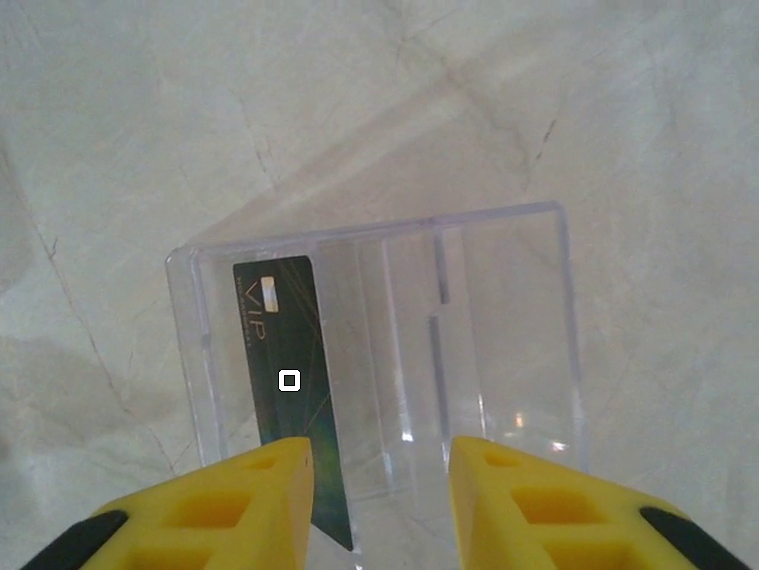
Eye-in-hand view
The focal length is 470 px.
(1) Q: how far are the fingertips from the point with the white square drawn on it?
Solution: The separation between the fingertips and the point with the white square drawn on it measures 6.0 centimeters.
